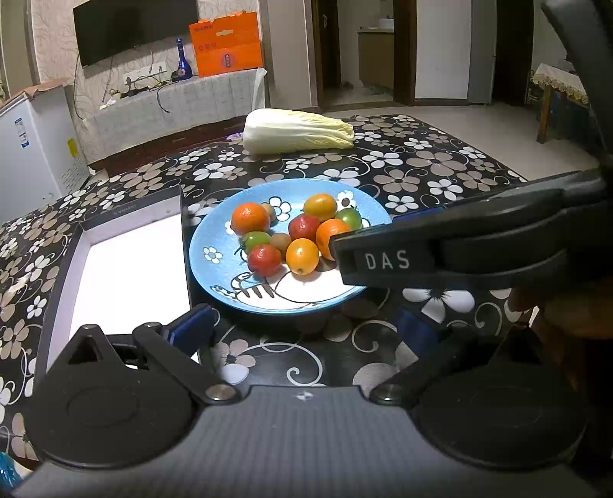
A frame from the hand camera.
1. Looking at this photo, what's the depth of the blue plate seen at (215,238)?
Approximately 31.0 centimetres.
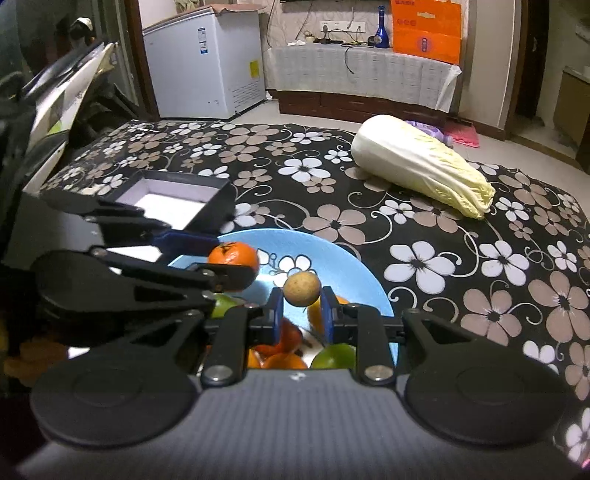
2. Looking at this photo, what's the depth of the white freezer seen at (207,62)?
Approximately 158.7 centimetres.
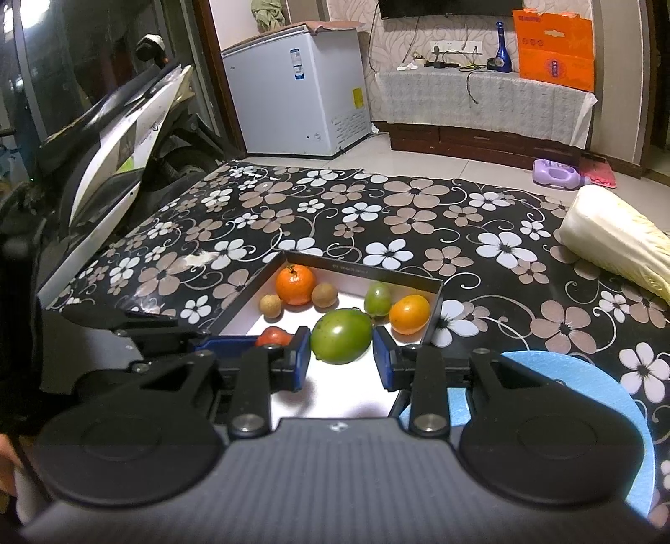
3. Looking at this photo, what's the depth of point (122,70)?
Approximately 161.1 centimetres.
